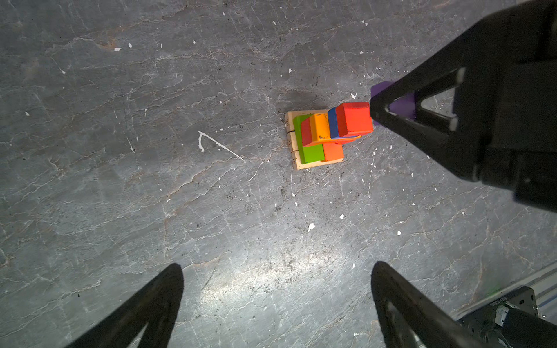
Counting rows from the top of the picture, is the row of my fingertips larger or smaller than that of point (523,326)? Smaller.
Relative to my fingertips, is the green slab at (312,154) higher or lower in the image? Higher.
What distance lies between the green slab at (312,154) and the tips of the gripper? Approx. 182 millimetres.
